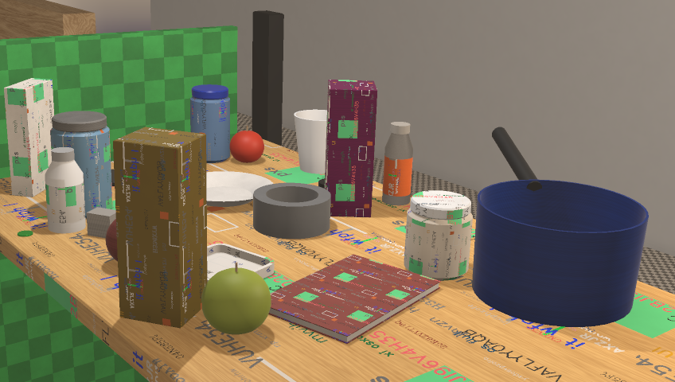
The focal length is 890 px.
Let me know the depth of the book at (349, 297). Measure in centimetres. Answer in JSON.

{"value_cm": 104.4}

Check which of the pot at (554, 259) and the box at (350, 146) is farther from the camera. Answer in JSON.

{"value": "box"}

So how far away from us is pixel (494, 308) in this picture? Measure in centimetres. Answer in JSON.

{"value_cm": 105.0}

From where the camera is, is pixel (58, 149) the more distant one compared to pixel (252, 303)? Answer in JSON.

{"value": true}

